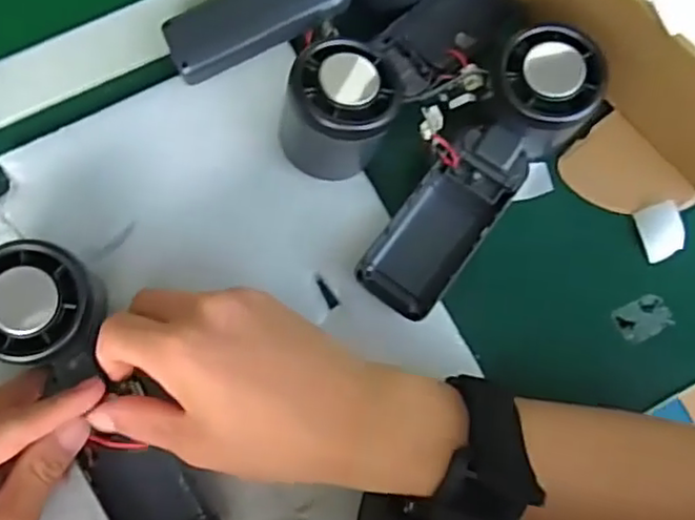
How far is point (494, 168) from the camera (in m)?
0.342
